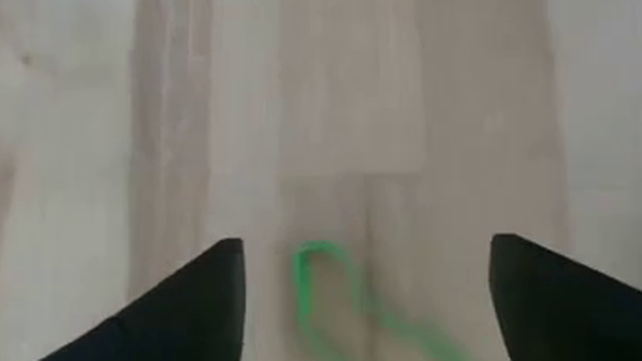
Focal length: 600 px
Give an estimate of the distance between pixel 320,28 and pixel 22,310. Give it in millimeters.
Answer:
122
Which is closest to the camera between pixel 520,332 and pixel 261,41?
Answer:
pixel 520,332
Which of pixel 188,17 and pixel 578,310 is at the front, depth-wise?
Answer:
pixel 578,310
camera to pixel 281,55 distance pls
Give it in millimeters.
Answer:
187
depth from camera for pixel 22,310
Give it in millimeters.
Answer:
169
Estimate how far pixel 188,17 lies from pixel 281,55 in the physical scene. Give it in millimeters.
Answer:
32
Give the 3D distance separating pixel 520,332 and pixel 261,41. Give it in millimeters.
Answer:
124
